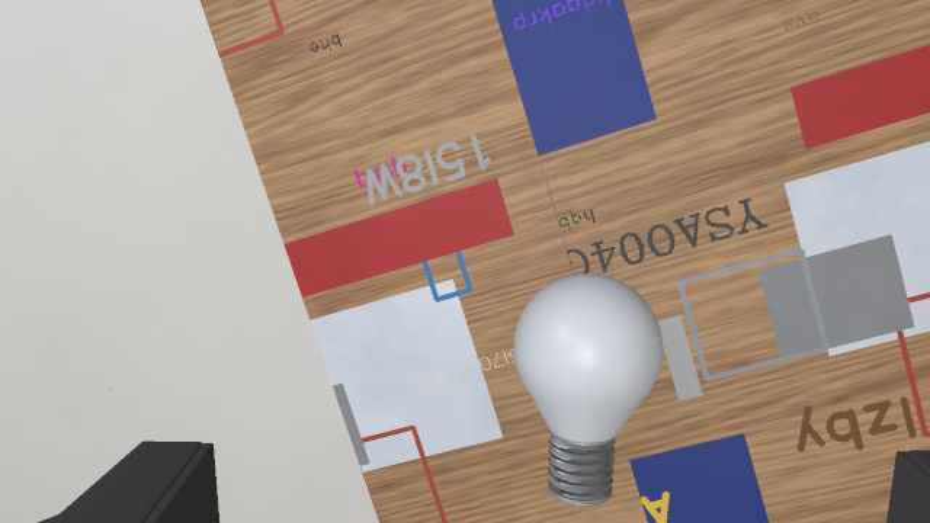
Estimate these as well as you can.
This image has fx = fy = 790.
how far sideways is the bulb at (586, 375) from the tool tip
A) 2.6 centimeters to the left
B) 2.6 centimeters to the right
B

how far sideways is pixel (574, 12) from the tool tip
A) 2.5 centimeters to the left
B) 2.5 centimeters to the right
B

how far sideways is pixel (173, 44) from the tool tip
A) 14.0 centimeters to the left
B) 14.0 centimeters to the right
A

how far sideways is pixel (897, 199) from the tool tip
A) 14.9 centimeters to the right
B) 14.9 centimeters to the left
A

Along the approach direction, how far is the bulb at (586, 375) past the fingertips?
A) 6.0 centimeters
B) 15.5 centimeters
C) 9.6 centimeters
B

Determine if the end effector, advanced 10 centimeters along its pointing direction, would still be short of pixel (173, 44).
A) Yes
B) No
A

